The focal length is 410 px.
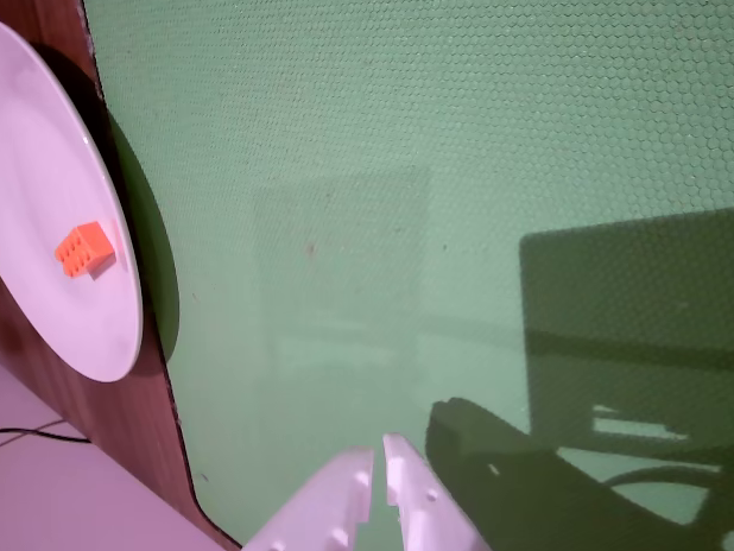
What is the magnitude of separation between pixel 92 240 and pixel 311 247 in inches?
4.86

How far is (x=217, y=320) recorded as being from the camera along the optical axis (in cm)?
18.4

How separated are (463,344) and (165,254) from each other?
14.6 cm

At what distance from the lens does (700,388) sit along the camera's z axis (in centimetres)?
9.3

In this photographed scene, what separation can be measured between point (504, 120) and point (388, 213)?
3.7cm

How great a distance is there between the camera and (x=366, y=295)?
134mm

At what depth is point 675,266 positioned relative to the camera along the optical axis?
9.0 centimetres

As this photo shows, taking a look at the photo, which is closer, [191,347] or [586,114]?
[586,114]

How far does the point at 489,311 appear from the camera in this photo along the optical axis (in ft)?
0.371

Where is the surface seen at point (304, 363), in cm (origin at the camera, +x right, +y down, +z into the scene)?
(-2.5, 3.5, 16.0)

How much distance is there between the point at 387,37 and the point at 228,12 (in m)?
0.058

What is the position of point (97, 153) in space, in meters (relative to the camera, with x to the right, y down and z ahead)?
(-0.111, -0.051, 0.166)

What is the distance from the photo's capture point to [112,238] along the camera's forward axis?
0.631 feet

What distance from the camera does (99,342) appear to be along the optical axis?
0.229 m

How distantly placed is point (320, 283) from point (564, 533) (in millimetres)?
105

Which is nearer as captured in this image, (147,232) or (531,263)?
(531,263)

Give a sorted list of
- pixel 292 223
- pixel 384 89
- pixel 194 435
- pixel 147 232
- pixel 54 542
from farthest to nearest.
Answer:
pixel 54 542 > pixel 194 435 > pixel 147 232 > pixel 292 223 > pixel 384 89

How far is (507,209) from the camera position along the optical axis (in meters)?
0.104

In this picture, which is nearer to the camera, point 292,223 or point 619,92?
point 619,92

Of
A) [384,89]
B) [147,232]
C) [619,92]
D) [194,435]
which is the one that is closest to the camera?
[619,92]

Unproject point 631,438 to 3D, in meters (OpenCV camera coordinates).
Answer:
(0.063, 0.039, 0.103)

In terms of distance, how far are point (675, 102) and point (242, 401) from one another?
0.611 feet

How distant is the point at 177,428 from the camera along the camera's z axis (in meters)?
0.246
